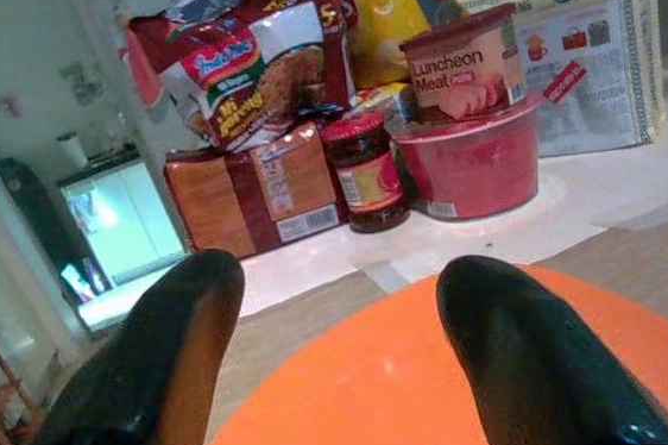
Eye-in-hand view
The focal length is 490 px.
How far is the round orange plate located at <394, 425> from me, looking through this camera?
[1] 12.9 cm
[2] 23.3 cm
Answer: 2
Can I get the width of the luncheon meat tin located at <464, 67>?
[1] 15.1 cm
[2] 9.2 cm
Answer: 2
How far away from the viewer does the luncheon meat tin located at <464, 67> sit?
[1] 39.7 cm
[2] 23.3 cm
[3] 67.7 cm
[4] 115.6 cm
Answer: 1
